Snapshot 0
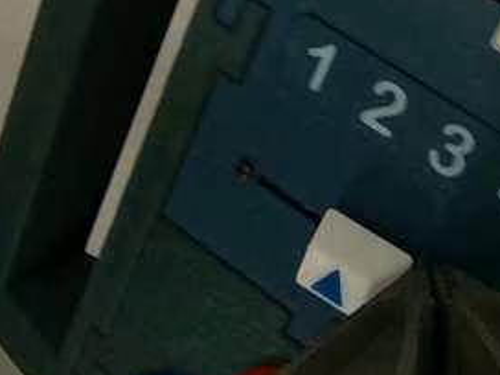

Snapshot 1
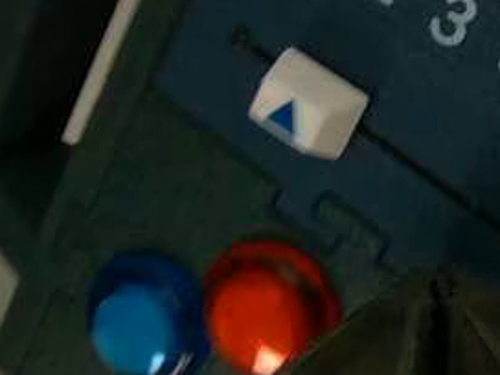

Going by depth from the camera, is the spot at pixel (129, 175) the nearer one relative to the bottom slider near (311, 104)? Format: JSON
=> {"result": false}
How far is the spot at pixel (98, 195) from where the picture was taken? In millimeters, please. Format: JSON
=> {"result_mm": 193}
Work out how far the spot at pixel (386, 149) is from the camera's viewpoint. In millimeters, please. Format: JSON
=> {"result_mm": 151}
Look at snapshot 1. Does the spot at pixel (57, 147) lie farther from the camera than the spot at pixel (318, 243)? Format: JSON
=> {"result": true}
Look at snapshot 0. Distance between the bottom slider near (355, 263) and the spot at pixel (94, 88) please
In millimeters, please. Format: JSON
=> {"result_mm": 82}
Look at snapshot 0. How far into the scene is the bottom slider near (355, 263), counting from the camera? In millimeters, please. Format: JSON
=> {"result_mm": 144}
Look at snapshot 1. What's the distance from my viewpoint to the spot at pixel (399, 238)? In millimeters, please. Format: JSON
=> {"result_mm": 155}
